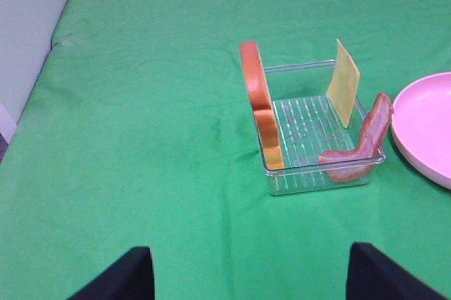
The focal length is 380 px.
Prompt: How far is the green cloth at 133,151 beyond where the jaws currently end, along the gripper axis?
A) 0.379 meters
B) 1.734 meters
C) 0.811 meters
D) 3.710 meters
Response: A

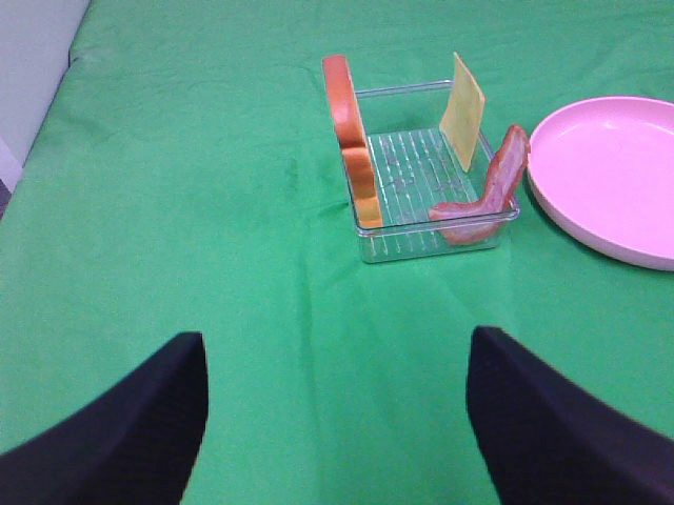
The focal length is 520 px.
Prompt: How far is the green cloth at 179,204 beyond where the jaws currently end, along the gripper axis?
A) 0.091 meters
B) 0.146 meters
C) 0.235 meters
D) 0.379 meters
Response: D

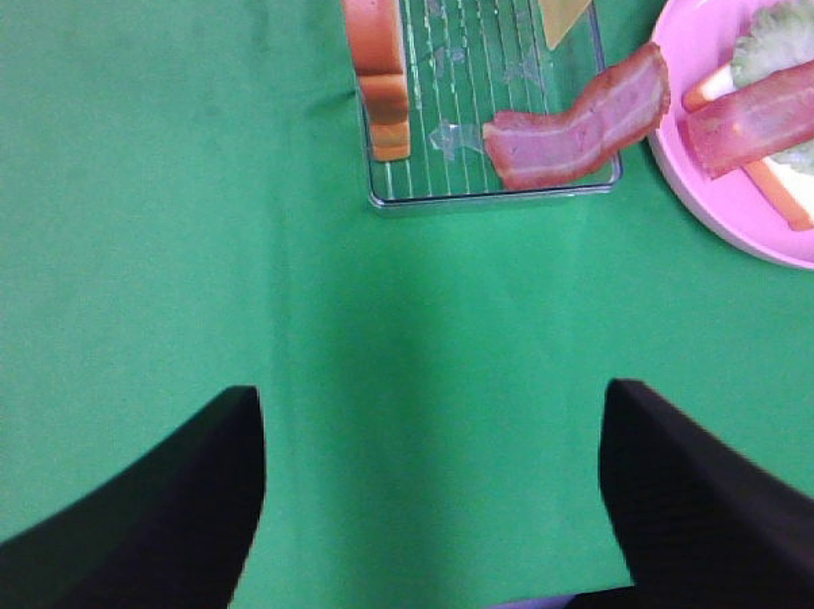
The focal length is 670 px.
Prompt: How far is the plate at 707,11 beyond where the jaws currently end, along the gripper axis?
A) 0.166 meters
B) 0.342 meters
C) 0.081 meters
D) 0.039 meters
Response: B

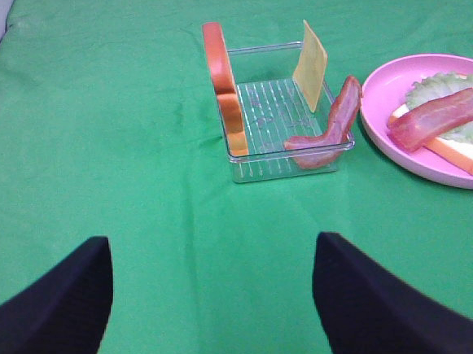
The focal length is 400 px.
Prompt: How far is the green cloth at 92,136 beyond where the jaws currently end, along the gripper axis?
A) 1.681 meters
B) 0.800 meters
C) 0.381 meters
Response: C

